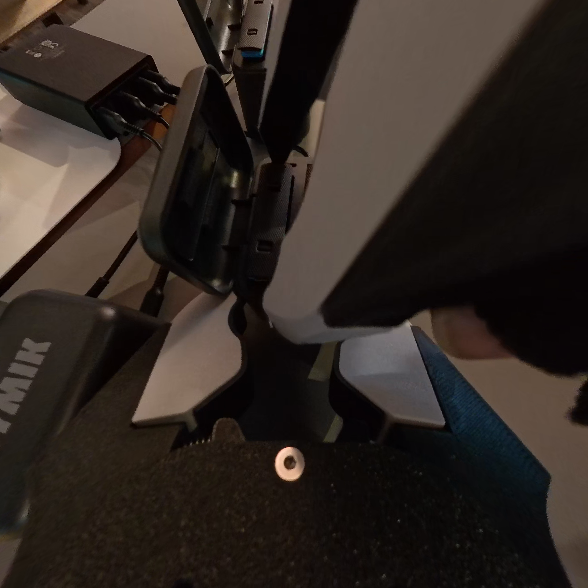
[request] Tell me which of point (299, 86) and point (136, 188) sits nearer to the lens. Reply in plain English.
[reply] Looking at point (299, 86) and point (136, 188), what sits nearer the lens is point (299, 86).
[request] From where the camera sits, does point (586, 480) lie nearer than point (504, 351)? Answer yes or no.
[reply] No
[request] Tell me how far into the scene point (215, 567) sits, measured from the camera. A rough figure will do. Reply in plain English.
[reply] The range from the camera to point (215, 567) is 4 cm.
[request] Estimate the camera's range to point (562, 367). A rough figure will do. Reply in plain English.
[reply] The distance from the camera to point (562, 367) is 3 cm.
